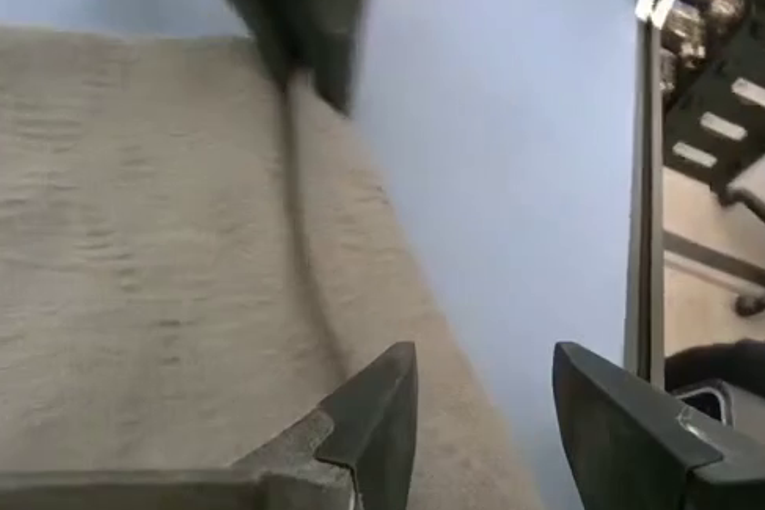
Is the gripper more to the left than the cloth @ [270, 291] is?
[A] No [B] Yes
[A] No

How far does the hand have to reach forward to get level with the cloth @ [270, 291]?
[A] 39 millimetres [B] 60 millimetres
[B] 60 millimetres

